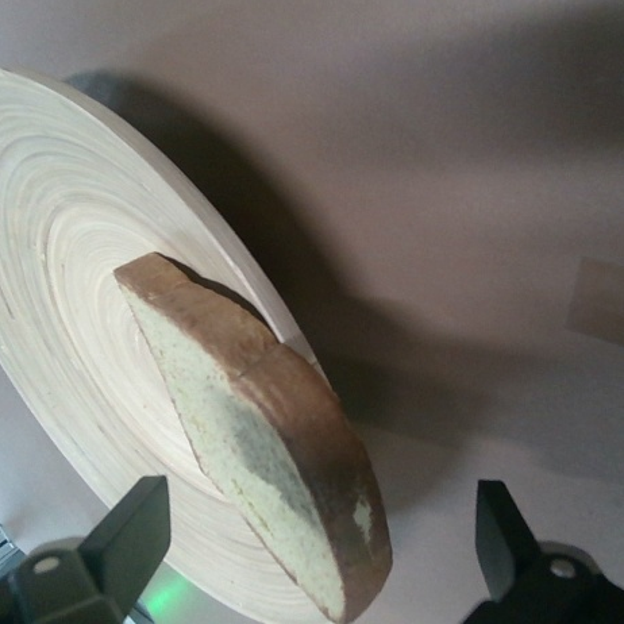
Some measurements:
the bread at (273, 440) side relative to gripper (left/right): Left
